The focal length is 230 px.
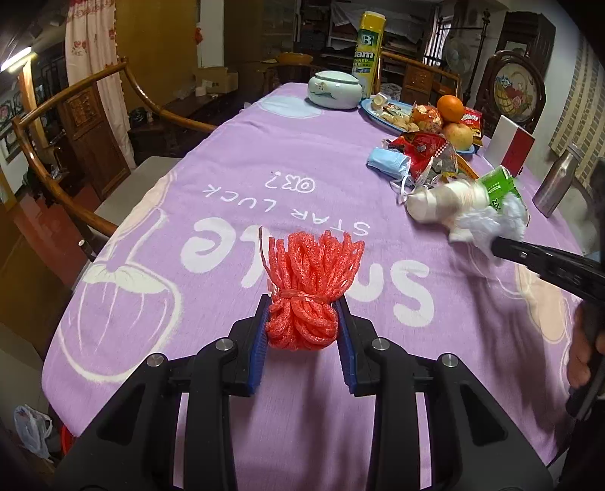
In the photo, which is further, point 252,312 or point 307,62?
point 307,62

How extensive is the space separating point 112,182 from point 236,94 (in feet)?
5.492

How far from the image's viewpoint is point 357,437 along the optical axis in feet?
0.372

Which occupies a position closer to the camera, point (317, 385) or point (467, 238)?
point (317, 385)

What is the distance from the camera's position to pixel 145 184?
671 mm

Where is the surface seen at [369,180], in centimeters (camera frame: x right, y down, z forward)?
(9.0, -8.3, 30.1)

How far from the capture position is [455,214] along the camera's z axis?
8.98 inches

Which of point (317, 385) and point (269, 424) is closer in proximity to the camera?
point (269, 424)

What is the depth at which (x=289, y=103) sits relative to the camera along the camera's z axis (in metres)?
0.489

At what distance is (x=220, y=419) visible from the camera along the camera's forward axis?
43 millimetres

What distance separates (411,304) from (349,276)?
0.107 m

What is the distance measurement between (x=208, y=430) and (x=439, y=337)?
0.193 metres

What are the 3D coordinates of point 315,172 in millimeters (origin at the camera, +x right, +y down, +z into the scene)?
(17, -91, 300)

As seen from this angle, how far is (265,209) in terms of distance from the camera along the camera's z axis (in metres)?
0.246

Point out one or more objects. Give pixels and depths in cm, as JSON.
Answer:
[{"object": "purple tablecloth", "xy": [227, 170], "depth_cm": 28.3}]

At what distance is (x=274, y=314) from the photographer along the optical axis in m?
0.102

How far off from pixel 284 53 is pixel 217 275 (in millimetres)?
2176

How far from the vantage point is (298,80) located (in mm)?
1794
